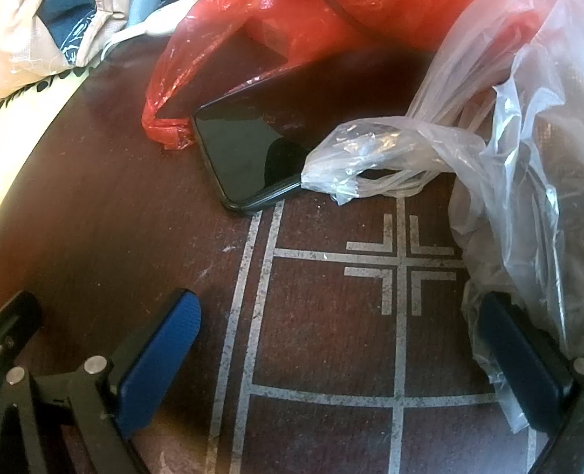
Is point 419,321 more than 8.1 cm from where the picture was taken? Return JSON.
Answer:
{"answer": true}
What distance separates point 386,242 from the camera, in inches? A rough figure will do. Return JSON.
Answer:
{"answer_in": 5}
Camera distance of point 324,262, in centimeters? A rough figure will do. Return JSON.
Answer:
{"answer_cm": 12}
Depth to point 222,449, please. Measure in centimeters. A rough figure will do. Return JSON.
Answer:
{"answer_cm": 9}
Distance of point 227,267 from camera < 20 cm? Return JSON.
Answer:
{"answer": true}
